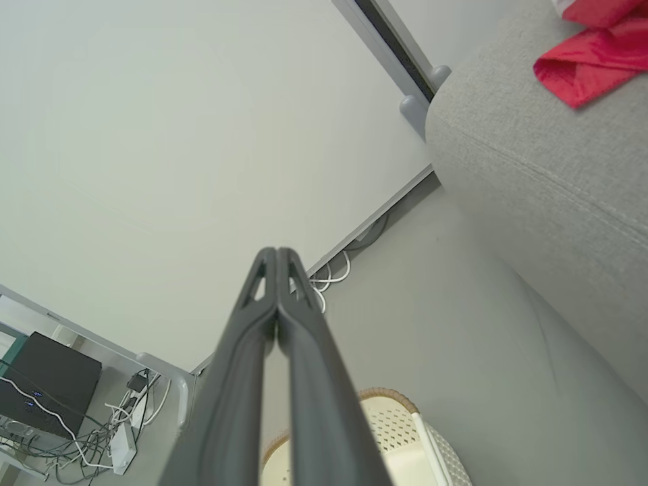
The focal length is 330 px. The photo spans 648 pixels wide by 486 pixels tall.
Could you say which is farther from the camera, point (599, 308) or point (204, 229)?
point (204, 229)

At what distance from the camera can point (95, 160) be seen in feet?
2.003

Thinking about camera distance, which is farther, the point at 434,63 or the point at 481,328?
the point at 434,63

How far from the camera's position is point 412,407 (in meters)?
0.411

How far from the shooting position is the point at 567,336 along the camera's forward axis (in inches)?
19.37

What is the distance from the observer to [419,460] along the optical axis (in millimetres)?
496

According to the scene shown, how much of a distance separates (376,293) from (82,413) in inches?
73.82

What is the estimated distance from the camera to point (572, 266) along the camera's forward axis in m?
0.251

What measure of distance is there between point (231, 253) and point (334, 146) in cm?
34.9

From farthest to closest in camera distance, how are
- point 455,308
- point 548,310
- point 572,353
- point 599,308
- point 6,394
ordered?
point 6,394 → point 455,308 → point 548,310 → point 572,353 → point 599,308

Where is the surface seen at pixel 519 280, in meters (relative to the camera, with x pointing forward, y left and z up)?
(0.584, -0.320, -0.062)

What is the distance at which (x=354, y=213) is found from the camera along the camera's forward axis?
81.1cm

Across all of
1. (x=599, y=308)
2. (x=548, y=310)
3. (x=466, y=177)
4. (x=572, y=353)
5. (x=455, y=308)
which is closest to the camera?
(x=599, y=308)

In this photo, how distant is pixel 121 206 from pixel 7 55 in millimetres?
329

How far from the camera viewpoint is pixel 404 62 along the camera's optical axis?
667mm

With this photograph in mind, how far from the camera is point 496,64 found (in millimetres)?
344

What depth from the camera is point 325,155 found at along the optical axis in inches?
28.32

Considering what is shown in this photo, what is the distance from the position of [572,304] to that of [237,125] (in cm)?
59.1

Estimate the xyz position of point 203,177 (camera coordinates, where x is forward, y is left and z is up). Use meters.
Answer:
(0.681, 0.259, 0.140)

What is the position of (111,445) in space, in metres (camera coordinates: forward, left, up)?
(1.181, 0.834, -0.804)

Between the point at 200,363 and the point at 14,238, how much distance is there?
58.9 cm

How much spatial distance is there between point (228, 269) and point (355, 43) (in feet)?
1.862
